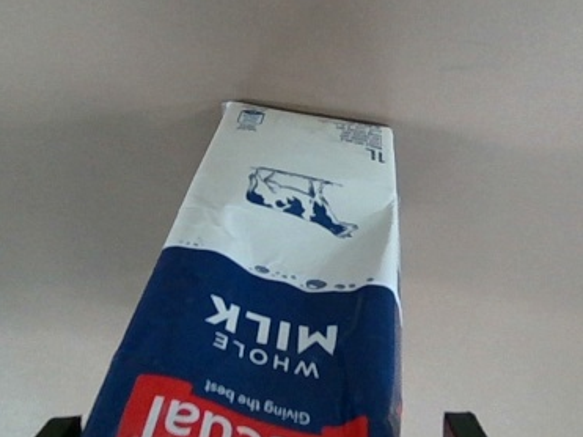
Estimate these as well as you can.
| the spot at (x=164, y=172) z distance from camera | 0.29 m. |
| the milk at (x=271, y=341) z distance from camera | 0.15 m. |
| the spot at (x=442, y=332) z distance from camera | 0.33 m. |
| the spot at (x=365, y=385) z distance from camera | 0.14 m. |
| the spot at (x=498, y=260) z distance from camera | 0.30 m. |
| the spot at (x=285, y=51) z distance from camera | 0.25 m. |
